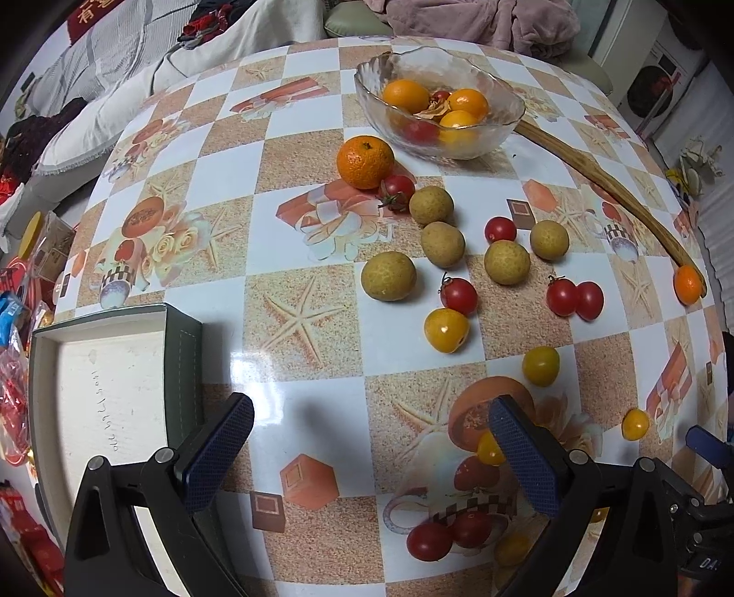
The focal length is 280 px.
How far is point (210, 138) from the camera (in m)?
0.199
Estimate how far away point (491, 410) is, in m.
0.105
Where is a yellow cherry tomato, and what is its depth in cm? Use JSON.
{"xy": [444, 328], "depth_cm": 13.0}
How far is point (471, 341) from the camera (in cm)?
14.6
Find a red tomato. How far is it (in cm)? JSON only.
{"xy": [429, 542], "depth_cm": 10.0}
